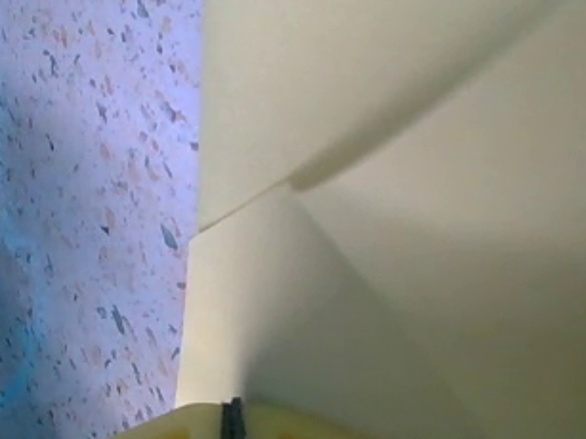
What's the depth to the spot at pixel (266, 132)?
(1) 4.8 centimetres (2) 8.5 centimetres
2
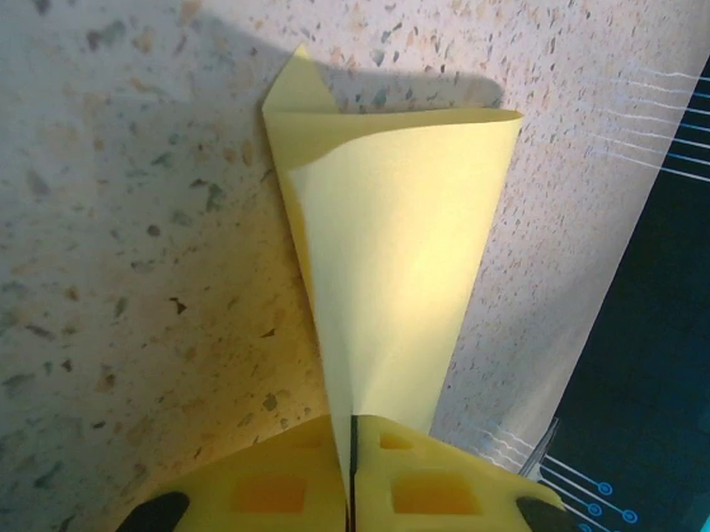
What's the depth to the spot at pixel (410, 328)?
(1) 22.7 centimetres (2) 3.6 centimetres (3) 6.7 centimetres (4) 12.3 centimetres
4
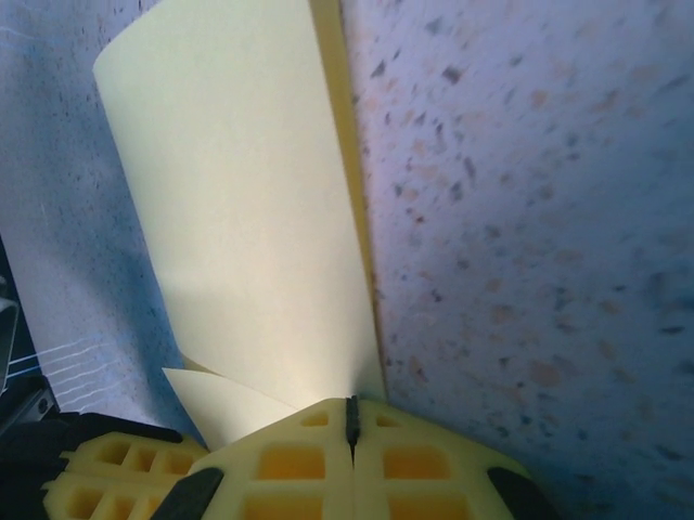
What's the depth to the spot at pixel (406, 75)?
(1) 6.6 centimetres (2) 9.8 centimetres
1
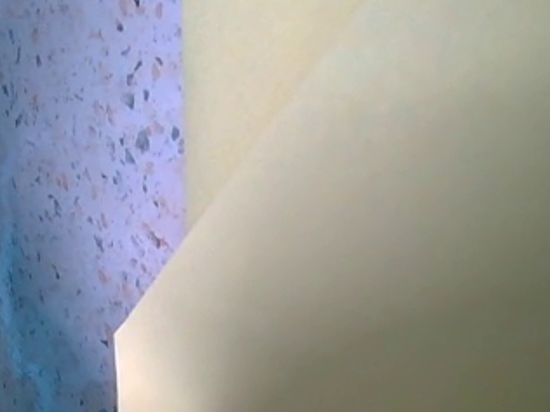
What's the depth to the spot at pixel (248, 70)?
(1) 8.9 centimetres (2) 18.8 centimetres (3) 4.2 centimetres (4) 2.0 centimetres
1
